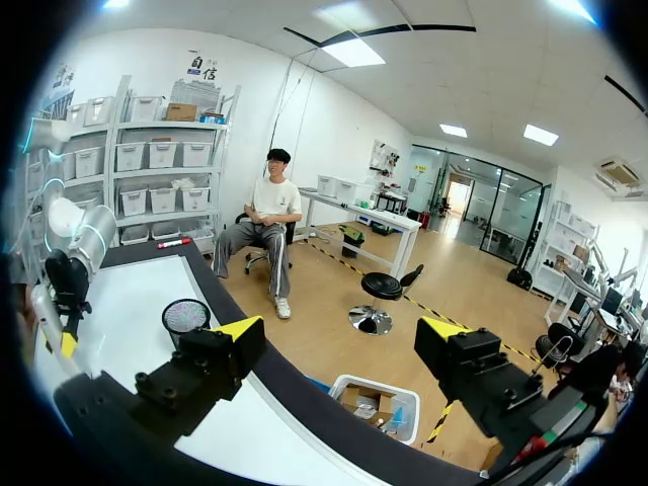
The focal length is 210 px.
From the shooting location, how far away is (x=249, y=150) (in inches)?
94.71

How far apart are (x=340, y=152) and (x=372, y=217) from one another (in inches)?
84.81

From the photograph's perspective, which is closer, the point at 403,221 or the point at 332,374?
the point at 332,374

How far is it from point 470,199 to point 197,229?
6.11 m

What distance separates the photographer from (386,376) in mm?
1174

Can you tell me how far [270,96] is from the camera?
2283 mm

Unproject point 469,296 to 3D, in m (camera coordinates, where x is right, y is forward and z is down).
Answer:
(1.754, 2.360, 0.690)

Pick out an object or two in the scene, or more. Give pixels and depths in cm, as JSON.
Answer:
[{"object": "cup", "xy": [185, 316], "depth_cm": 27.4}]

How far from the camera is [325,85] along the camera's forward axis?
2.83 m

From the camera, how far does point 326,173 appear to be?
3.58 metres

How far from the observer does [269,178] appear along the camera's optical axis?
5.909ft

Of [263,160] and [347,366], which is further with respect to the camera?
[263,160]

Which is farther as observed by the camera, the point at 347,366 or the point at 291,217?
the point at 291,217

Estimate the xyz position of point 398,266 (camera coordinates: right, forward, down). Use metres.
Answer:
(0.632, 2.099, 0.233)

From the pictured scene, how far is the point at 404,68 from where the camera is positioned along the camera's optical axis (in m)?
2.12

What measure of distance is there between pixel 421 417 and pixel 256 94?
354.3 cm

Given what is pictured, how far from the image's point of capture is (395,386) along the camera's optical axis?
1092 millimetres

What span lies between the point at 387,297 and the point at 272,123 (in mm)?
2588
